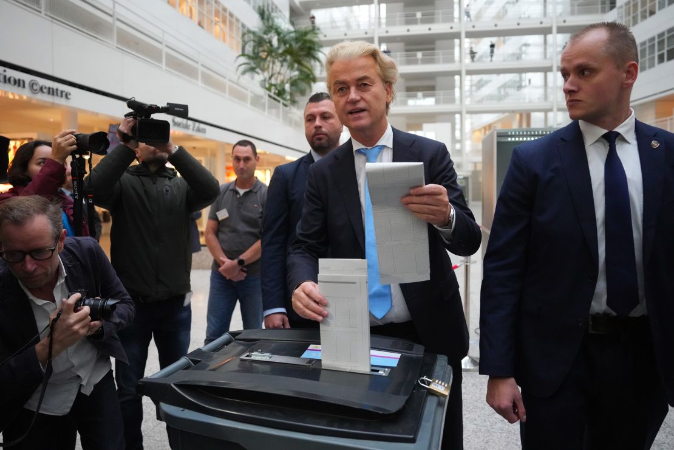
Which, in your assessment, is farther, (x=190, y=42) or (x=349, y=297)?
(x=190, y=42)

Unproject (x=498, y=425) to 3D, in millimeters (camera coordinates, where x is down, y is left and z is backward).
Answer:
(1260, -1012, -2891)

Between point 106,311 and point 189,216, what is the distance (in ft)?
4.01

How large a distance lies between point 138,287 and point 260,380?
1603 mm

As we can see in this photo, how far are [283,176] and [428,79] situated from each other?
29.8 metres

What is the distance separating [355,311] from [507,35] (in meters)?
30.2

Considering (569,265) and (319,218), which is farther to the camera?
(319,218)

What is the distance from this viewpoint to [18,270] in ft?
4.82

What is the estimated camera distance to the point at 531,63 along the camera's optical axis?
25500 mm

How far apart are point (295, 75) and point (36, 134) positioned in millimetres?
14297

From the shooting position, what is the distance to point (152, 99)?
35.5 ft

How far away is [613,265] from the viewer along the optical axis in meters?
1.30

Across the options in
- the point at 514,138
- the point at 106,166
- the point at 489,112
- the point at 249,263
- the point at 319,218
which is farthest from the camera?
the point at 489,112

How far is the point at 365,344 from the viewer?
110 centimetres

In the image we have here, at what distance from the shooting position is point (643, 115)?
19078 millimetres

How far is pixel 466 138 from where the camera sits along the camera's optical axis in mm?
26234

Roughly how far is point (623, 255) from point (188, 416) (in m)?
1.21

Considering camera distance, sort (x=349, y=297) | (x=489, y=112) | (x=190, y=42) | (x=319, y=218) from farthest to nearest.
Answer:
(x=489, y=112), (x=190, y=42), (x=319, y=218), (x=349, y=297)

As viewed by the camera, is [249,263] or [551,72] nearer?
[249,263]

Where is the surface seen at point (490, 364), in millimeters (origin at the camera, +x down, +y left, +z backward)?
(427, -470, -1410)

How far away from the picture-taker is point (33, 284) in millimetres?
1522

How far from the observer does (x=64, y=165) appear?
2.03 m

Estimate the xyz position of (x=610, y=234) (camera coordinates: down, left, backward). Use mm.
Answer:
(27, -779, -1311)
